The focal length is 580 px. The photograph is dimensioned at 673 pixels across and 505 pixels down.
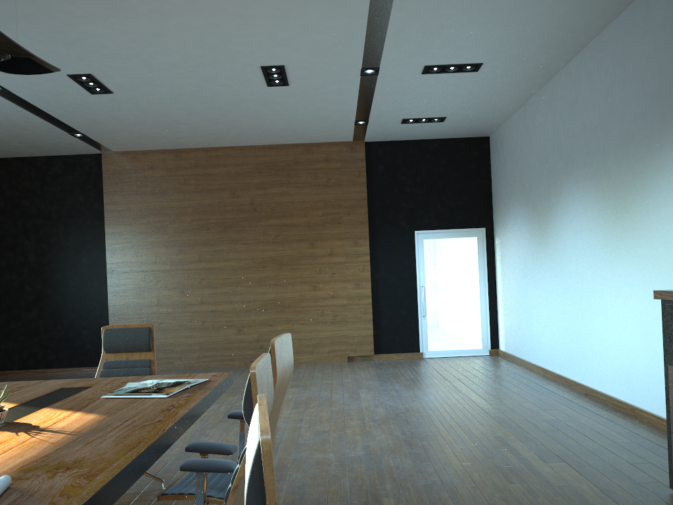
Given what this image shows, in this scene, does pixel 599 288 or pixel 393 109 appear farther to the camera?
pixel 393 109

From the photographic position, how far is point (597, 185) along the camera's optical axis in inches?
235

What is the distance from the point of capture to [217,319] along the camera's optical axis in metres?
9.78

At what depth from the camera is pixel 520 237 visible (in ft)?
27.8

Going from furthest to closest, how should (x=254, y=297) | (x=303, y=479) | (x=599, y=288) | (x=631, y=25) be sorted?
(x=254, y=297)
(x=599, y=288)
(x=631, y=25)
(x=303, y=479)

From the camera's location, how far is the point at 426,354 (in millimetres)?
9888

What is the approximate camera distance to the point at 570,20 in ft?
17.8

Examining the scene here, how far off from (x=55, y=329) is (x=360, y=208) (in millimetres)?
5559

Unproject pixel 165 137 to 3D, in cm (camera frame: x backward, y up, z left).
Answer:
(-905, 220, 265)

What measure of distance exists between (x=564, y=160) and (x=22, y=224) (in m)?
8.59

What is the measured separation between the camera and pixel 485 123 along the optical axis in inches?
355

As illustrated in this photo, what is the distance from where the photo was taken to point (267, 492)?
103cm

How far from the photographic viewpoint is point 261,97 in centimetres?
730

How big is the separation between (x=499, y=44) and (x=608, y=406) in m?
3.82

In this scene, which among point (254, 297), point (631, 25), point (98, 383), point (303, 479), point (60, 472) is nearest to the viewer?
point (60, 472)

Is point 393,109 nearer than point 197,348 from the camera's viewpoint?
Yes

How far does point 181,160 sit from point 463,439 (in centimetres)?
697

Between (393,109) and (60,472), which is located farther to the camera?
(393,109)

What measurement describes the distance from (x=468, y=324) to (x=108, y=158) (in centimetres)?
669

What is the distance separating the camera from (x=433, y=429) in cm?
527

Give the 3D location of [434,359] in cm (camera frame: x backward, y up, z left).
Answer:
(-969, -133, -162)

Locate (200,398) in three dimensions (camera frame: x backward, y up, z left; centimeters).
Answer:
(-305, -62, 71)

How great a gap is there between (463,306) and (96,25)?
6.96m
